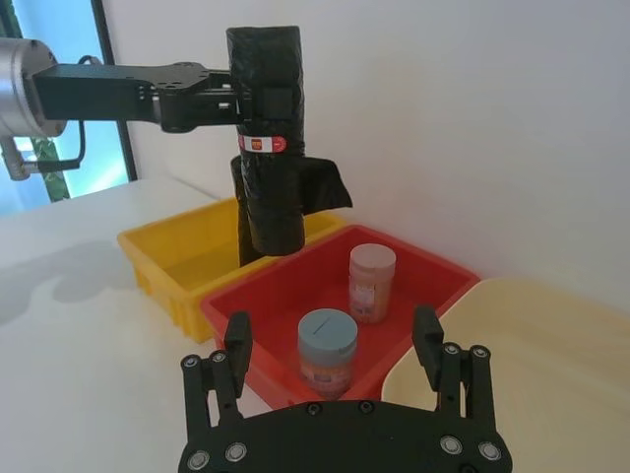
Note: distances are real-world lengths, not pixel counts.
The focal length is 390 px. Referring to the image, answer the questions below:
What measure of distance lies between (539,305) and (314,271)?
24.3 cm

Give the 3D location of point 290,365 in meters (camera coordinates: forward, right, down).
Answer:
(0.387, -0.026, 0.129)

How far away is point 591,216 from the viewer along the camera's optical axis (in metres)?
0.345

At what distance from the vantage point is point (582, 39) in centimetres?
30.0

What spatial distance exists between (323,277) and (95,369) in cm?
26.3

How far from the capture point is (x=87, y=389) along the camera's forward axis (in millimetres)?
367

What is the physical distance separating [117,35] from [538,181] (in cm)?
83.2

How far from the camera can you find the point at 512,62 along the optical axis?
0.341m

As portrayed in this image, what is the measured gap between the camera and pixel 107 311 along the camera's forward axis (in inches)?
17.91

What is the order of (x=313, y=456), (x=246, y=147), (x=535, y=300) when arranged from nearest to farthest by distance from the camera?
1. (x=313, y=456)
2. (x=246, y=147)
3. (x=535, y=300)

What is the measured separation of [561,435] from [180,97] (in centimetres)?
39.4

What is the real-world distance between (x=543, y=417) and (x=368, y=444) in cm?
32.3

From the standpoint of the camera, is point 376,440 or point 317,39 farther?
point 317,39

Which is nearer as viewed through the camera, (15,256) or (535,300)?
(535,300)

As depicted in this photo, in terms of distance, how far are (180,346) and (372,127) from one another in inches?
13.03

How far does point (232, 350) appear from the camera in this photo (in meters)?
0.155

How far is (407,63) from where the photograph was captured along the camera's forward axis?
40.7 centimetres

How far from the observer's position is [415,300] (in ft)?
1.535

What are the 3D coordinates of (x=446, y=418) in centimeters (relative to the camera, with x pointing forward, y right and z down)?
(10.8, 3.6, 5.1)

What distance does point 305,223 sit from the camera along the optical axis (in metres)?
0.558

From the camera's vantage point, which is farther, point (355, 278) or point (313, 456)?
point (355, 278)

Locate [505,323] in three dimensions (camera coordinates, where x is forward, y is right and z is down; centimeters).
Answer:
(41.3, 20.3, 9.4)

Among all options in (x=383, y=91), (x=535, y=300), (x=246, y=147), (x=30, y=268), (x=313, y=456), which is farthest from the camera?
(x=30, y=268)
